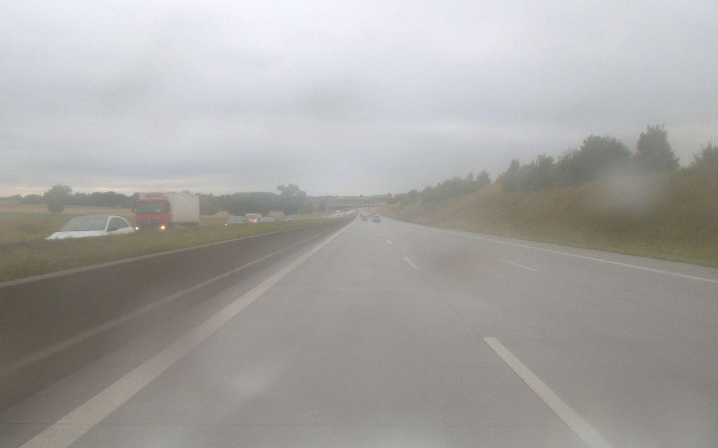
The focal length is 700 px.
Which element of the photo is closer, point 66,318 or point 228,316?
point 66,318

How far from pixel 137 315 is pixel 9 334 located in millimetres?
3006

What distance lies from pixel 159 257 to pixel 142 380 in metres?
3.74

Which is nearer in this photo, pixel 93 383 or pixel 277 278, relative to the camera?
pixel 93 383

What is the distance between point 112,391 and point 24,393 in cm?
67

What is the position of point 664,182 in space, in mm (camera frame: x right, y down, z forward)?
(22313, -2922, 50363)

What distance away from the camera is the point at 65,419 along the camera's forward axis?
533 cm

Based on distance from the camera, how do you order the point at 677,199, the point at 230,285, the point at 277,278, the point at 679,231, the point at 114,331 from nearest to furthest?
1. the point at 114,331
2. the point at 230,285
3. the point at 277,278
4. the point at 679,231
5. the point at 677,199

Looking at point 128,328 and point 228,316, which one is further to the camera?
point 228,316

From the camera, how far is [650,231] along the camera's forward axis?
38.6m

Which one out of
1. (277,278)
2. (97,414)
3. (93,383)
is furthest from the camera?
(277,278)

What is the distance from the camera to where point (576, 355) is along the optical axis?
304 inches

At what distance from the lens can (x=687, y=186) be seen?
149 feet

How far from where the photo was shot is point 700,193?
134 ft

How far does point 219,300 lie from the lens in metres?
12.5

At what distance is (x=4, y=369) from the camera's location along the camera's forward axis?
18.3ft

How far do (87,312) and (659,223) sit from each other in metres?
38.3

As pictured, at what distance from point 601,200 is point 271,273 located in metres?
46.7

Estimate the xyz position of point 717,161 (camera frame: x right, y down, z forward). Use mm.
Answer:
(25057, -4207, 47985)

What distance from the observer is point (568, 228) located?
52903 millimetres

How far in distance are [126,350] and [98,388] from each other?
5.64 feet

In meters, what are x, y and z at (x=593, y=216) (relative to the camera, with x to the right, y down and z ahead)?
(17.43, -0.51, 51.34)

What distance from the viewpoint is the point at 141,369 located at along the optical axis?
689 cm
